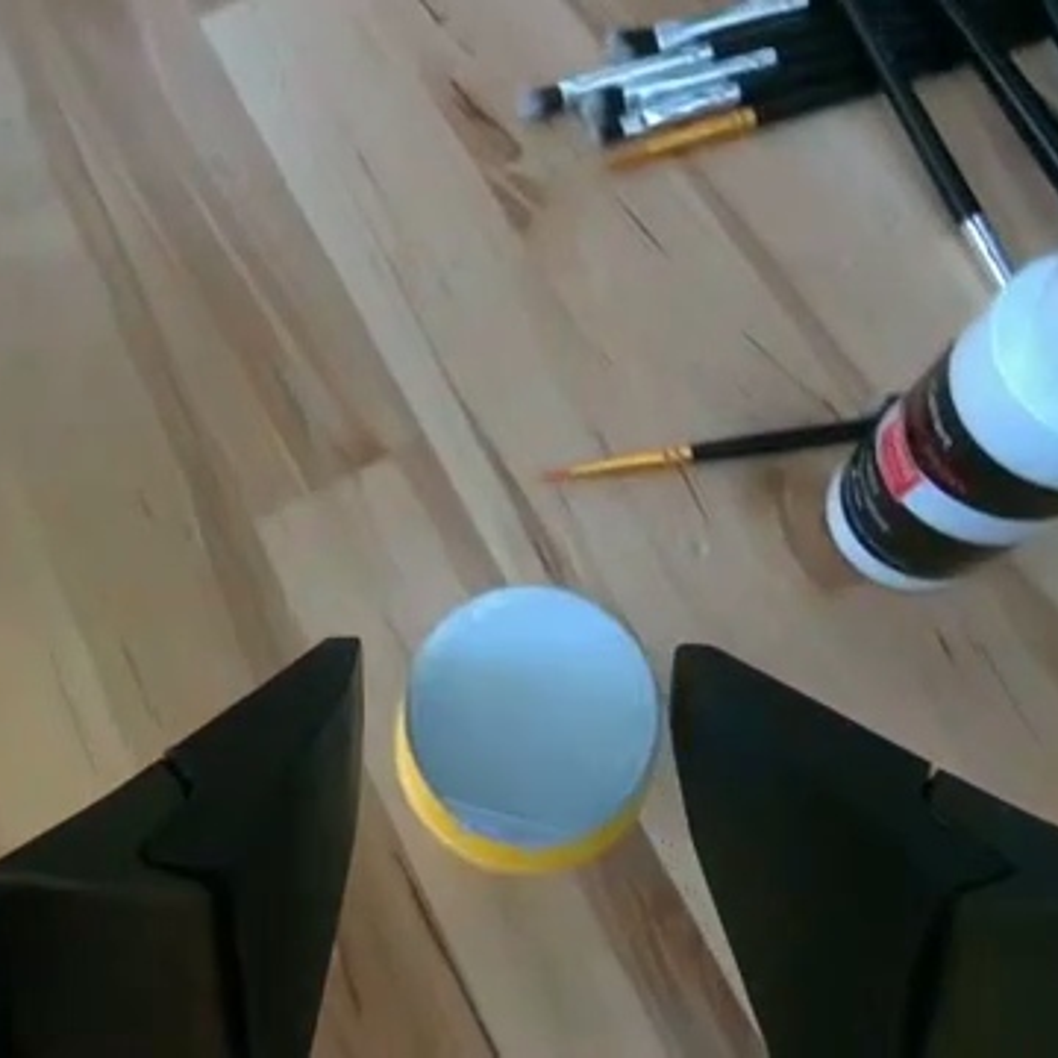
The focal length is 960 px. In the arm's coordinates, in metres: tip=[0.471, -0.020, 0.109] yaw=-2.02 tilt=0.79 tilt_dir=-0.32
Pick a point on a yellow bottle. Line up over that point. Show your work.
Yellow bottle: pixel (527, 727)
Where the gripper would land: (529, 704)
Gap right in the picture ~ 0.000 m
Gap up in the picture ~ -0.004 m
Picture right, in the arm's axes = (cos(yaw), sin(yaw)) = (cos(-2.02), sin(-2.02)) = (-0.434, -0.901)
Picture up, in the arm's axes = (-sin(yaw), cos(yaw)) = (0.901, -0.434)
Move = gap right * picture right + gap up * picture up = 0.000 * (-0.434, -0.901) + (-0.004) * (0.901, -0.434) = (-0.004, 0.002) m
Target = tip + move = (0.471, -0.020) + (-0.004, 0.002) = (0.467, -0.018) m
Distance to move = sqrt((-0.004)**2 + 0.002**2) = 0.004 m
Lined up before the move (within 0.02 m)? 0.004 < 0.02, so yes
